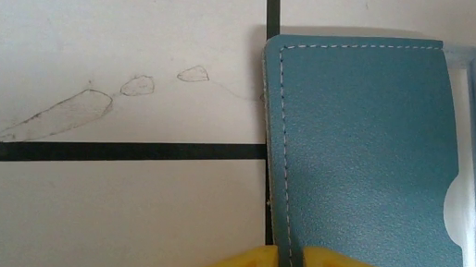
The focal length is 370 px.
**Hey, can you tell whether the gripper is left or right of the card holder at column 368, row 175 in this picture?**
left

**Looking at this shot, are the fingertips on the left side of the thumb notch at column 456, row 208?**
yep

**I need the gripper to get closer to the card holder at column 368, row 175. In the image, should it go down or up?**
up

